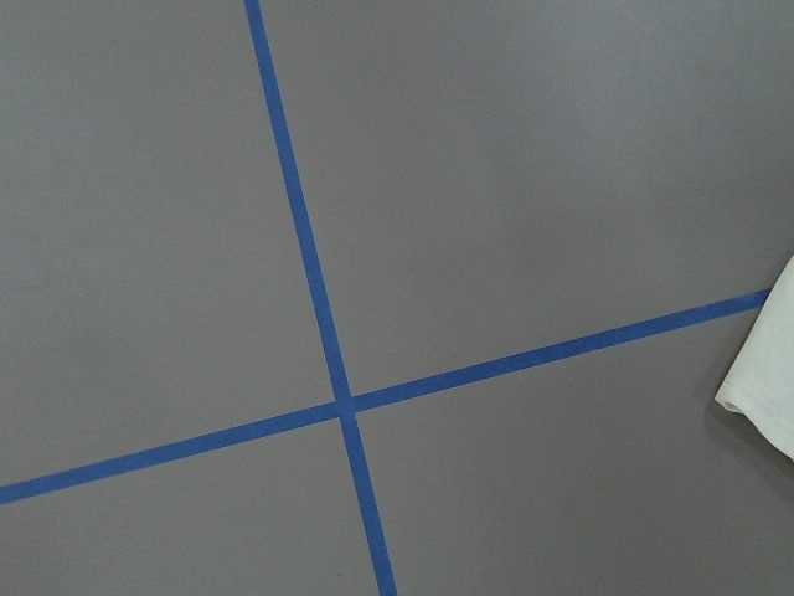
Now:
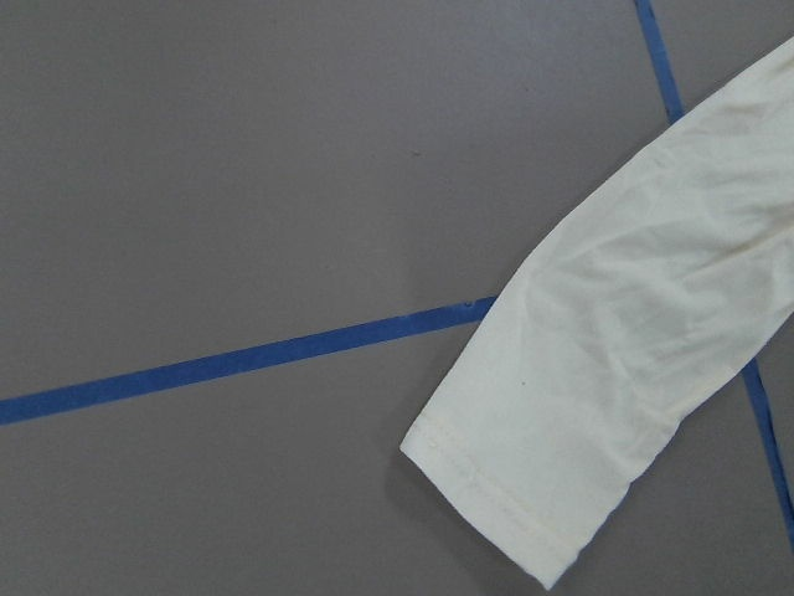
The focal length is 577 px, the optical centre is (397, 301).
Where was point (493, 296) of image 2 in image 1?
[767, 289]
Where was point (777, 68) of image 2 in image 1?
out of view
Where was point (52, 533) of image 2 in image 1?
[487, 460]
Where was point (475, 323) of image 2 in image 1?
[757, 309]
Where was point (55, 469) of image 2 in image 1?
[483, 418]
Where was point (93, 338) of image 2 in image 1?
[496, 331]
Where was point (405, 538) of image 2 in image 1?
[724, 464]
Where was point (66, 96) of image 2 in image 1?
[456, 172]
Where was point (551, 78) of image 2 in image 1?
[790, 124]
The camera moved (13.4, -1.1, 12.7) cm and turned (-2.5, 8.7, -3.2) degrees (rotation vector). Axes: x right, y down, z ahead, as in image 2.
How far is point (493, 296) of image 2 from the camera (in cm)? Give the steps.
Match in image 1: (767, 289)
Lens distortion: small
Without the rotation = (767, 289) rotated by (2.5, -8.7, 3.2) degrees = (655, 282)
Parallax in x = 655 − 493 = 162 px
Pixels from centre = 655 − 397 = 258 px
Depth = (focal length × move right − pixels from centre × move ahead) / parallax = (577 × 13.4 − 258 × 12.7) / 162 = (7731.8 − 3276.6) / 162 = 4455.2 / 162 = 27.5 cm
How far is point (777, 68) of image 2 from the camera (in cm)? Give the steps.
Match in image 1: out of view, so can't triangulate
Estimated depth ≈ 31.5 cm
